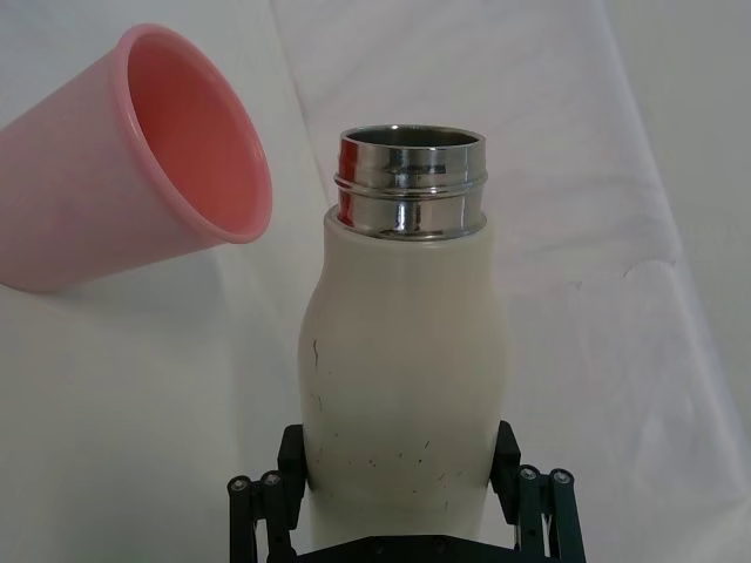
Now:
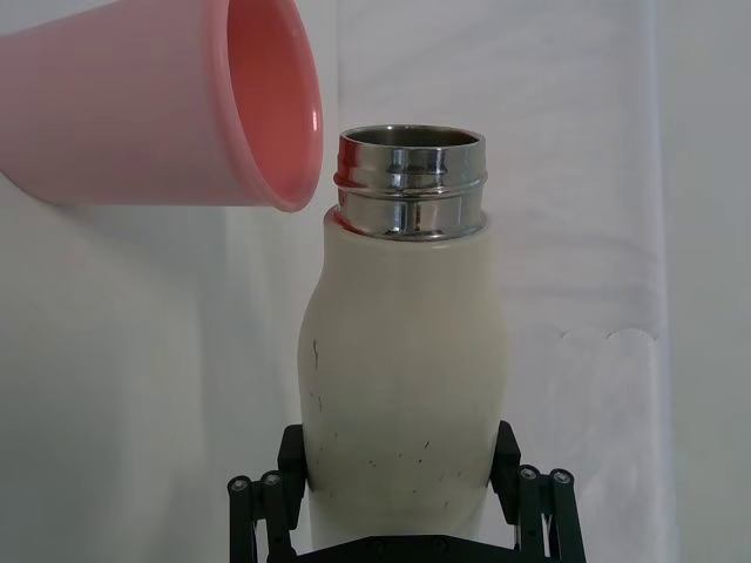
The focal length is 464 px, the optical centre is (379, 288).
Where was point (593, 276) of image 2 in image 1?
[593, 219]
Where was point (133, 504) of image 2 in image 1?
[189, 544]
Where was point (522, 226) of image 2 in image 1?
[511, 190]
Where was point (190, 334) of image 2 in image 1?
[207, 377]
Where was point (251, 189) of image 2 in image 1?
[199, 234]
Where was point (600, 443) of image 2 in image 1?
[644, 382]
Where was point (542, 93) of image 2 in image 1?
[496, 55]
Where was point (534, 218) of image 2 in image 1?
[520, 179]
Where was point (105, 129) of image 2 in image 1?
[59, 217]
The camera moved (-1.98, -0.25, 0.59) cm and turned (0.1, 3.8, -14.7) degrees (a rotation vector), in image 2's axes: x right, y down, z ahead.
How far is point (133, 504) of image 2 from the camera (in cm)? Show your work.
In image 1: (189, 544)
Lens distortion: small
Without the rotation = (189, 544) rotated by (-0.1, -3.8, 14.7) degrees = (90, 491)
Shift in x = 90 − 133 = -43 px
Pixels from centre = 90 − 379 = -289 px
Depth = (focal length × move right − pixels from centre × move ahead) ÷ shift = (464 × (-1.98) − (-289) × 0.59) ÷ (-43) = (-918.72 − (-170.51)) ÷ (-43) = -748.21 ÷ (-43) = 17.4 cm
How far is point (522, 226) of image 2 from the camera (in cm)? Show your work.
In image 1: (511, 190)
Lens distortion: small
Without the rotation = (511, 190) rotated by (-0.1, -3.8, 14.7) degrees = (499, 225)
Shift in x = 499 − 522 = -23 px
Pixels from centre = 499 − 379 = 120 px
Depth = (focal length × move right − pixels from centre × move ahead) ÷ shift = (464 × (-1.98) − 120 × 0.59) ÷ (-23) = (-918.72 − 70.8) ÷ (-23) = -989.52 ÷ (-23) = 43.0 cm
